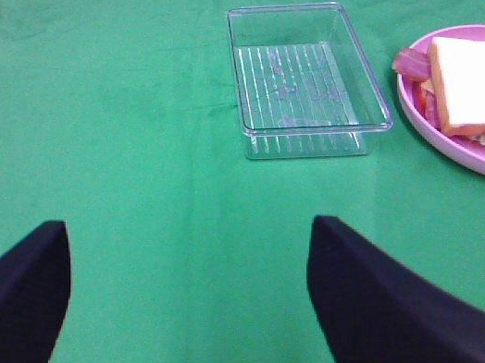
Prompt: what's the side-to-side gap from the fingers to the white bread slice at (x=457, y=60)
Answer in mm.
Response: 267 mm to the right

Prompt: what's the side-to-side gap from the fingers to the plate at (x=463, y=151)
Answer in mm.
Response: 247 mm to the right

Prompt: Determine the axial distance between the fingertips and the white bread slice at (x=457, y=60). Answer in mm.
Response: around 337 mm

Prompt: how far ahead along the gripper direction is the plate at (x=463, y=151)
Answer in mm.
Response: around 268 mm

